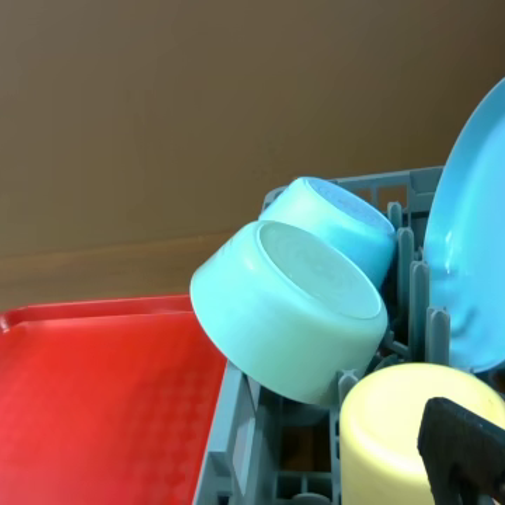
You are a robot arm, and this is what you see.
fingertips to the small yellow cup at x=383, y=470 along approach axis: 34 millimetres
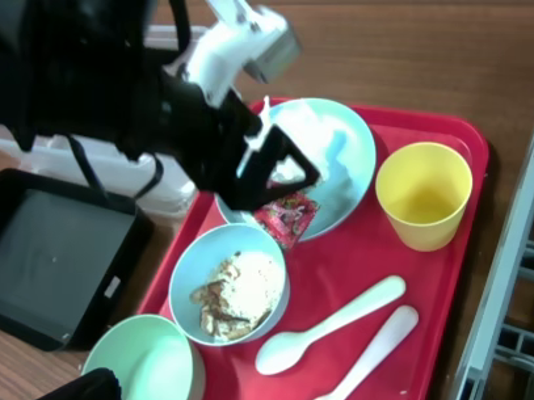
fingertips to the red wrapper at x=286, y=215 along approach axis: 318 millimetres
